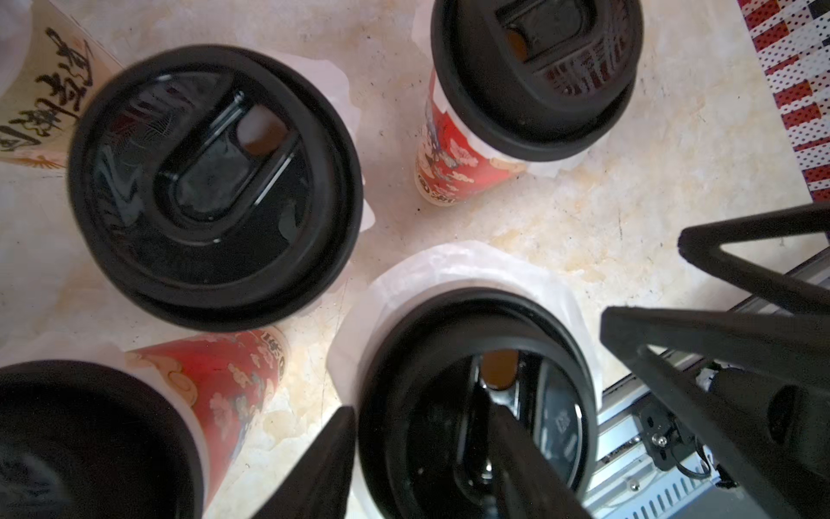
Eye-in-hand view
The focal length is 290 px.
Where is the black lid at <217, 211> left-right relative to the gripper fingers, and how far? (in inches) left by 2.4
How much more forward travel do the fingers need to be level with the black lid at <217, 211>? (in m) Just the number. 0.022
